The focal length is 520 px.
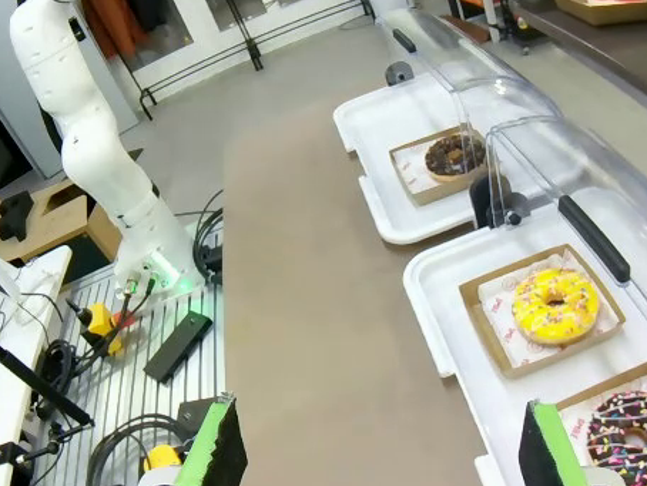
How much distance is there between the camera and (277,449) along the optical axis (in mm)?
538

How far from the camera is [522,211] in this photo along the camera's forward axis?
59.9 cm

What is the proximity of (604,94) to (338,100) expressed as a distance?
1900 millimetres

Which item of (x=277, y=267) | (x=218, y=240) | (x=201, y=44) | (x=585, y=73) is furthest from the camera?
(x=201, y=44)

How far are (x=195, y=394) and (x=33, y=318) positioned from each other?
1.648 ft

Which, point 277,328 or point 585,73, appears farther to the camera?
point 585,73

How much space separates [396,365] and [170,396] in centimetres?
46.3

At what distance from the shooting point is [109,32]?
3.694 metres

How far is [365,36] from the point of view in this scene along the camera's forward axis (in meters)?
3.731

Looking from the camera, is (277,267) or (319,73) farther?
(319,73)

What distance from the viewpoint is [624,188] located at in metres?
0.572

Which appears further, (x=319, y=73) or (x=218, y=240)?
(x=319, y=73)

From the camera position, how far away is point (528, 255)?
58.6 cm

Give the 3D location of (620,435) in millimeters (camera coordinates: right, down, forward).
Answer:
(251, 162, 368)

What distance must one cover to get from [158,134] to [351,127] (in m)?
3.107

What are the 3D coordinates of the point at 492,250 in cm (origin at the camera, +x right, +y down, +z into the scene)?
(20.6, 0.8, 61.1)

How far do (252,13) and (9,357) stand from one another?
12.998 ft

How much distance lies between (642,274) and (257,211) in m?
0.612

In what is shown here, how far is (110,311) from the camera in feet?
3.224

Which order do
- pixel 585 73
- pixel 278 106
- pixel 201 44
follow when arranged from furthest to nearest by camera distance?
pixel 201 44, pixel 278 106, pixel 585 73

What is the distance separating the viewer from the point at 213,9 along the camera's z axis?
393.0 centimetres

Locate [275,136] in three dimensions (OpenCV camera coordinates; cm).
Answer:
(-10.2, -22.5, 107.6)

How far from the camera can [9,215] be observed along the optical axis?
8.327 ft
